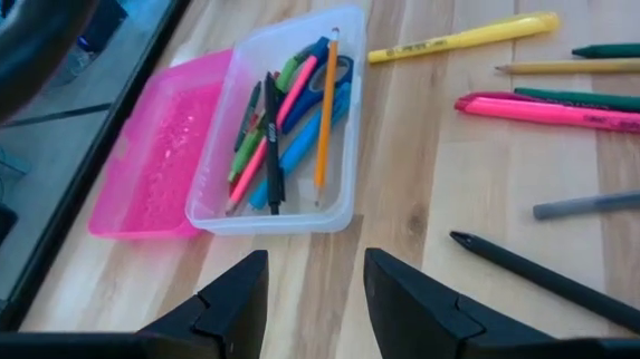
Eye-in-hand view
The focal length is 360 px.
- Would the claim 'the orange pencil located at (326, 106) sits to the left of the yellow marker located at (465, 36) from the camera's view' be accurate?
= yes
- Would a sideways shift to the camera's left take the gripper away from or toward the yellow marker located at (465, 36)?
= away from
- If a scanner read this picture from top to bottom, which of the orange pencil located at (326, 106) or the yellow marker located at (465, 36) would get scanned last?
= the orange pencil
